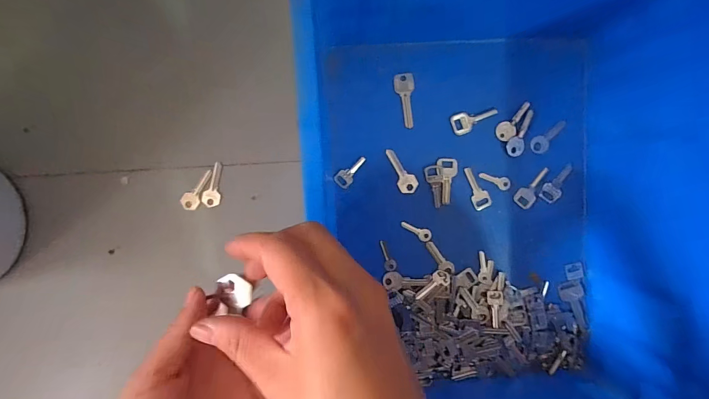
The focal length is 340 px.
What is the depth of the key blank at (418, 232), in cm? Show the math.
Edges: (400, 225), (432, 235)
True size ~ 3.8 cm
Apparent size = sqrt((432 - 400)**2 + (235 - 225)**2) = 34 px
Depth = focal length * true size / apparent size = 340 * 3.8 / 34 = 38.0 cm
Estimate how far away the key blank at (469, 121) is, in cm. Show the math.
Edges: (451, 127), (497, 111)
True size ~ 5.6 cm
Apparent size = sqrt((497 - 451)**2 + (127 - 111)**2) = 49 px
Depth = focal length * true size / apparent size = 340 * 5.6 / 49 = 38.9 cm
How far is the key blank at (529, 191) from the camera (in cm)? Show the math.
Edges: (549, 169), (515, 203)
True size ~ 5.5 cm
Apparent size = sqrt((549 - 515)**2 + (203 - 169)**2) = 48 px
Depth = focal length * true size / apparent size = 340 * 5.5 / 48 = 39.0 cm
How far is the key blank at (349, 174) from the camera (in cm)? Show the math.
Edges: (364, 156), (339, 186)
True size ~ 4.5 cm
Apparent size = sqrt((364 - 339)**2 + (186 - 156)**2) = 39 px
Depth = focal length * true size / apparent size = 340 * 4.5 / 39 = 39.2 cm
